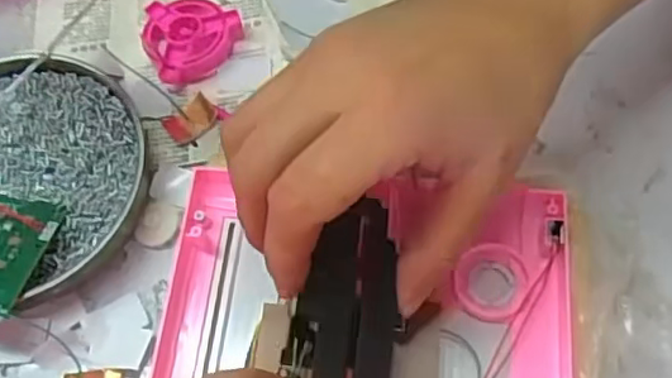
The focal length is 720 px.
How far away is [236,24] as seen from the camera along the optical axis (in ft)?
1.298

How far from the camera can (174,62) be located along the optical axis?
38.8cm

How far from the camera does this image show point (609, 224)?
32.8 centimetres

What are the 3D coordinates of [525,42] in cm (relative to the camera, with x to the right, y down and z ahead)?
(6.3, -4.9, 24.1)

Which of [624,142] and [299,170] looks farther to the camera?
[624,142]

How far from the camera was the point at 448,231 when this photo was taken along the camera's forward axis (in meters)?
0.249

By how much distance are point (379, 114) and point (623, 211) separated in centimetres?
17.7

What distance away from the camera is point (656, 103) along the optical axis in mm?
376

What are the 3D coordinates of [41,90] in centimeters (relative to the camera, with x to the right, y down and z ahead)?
(-15.5, -5.2, 37.6)

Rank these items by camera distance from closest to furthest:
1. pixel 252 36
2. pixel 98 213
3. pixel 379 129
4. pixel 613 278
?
pixel 379 129 → pixel 613 278 → pixel 98 213 → pixel 252 36

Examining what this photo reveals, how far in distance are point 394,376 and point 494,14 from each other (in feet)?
0.462

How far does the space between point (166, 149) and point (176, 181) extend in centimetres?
2.1

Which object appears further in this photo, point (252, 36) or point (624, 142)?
point (252, 36)

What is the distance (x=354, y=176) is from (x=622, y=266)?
150 mm

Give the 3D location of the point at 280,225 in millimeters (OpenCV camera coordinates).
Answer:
(-18, 12, 227)

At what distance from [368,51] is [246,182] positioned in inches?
2.35

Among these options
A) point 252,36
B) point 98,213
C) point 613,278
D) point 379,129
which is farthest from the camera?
point 252,36

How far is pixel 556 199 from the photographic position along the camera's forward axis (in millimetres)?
307

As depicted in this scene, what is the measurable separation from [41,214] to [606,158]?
0.920 ft

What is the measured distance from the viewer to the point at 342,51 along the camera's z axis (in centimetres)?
23.0

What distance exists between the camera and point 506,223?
0.312 metres

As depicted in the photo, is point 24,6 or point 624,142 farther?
point 24,6

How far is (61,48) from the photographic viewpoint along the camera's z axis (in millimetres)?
411
